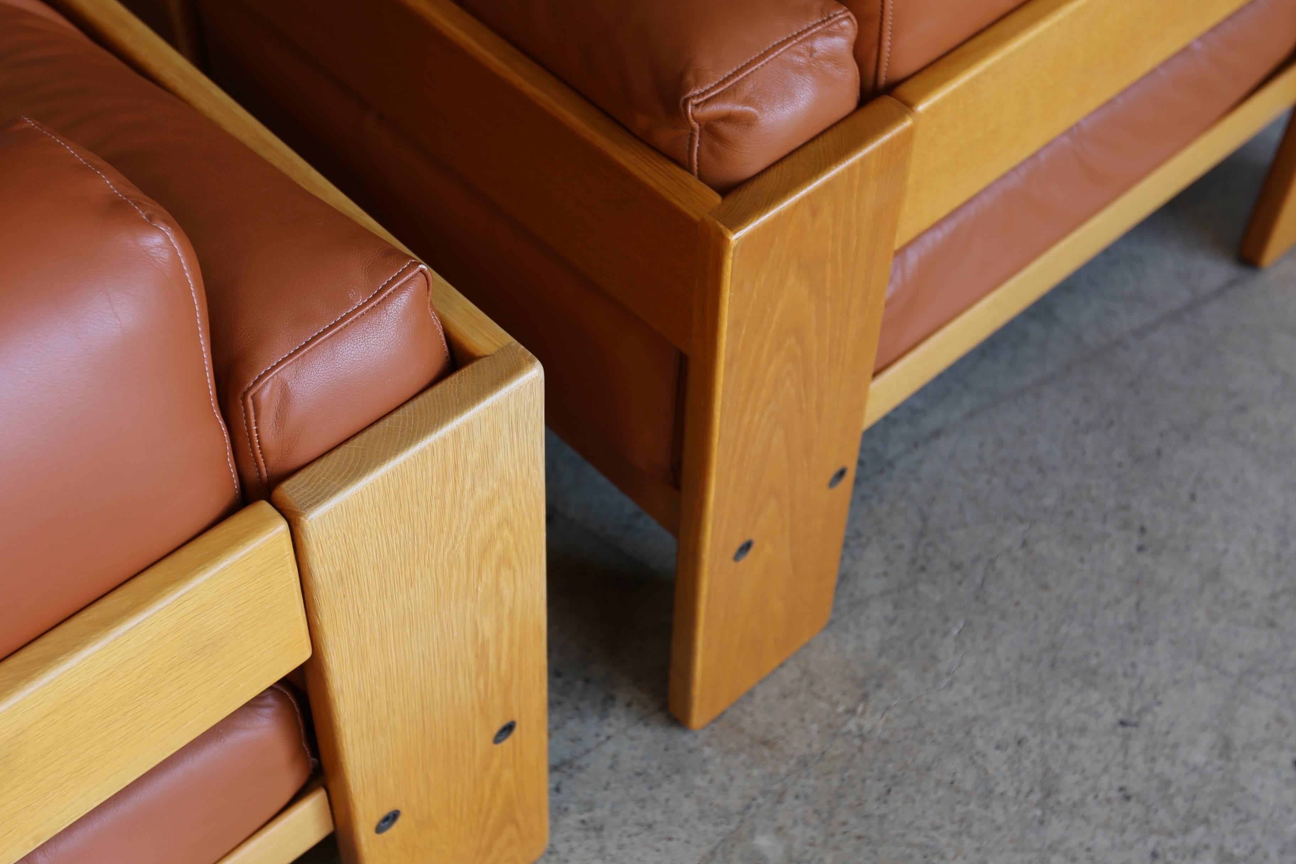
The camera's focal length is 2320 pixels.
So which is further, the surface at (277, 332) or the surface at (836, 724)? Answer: surface at (836, 724)
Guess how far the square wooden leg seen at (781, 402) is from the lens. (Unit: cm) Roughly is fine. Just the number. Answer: 167
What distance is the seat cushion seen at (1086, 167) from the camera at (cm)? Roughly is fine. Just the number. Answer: 189
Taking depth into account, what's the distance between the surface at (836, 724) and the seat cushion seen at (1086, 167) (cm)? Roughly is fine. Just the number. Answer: 50
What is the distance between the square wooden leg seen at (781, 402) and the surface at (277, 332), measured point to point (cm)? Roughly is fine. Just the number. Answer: 43
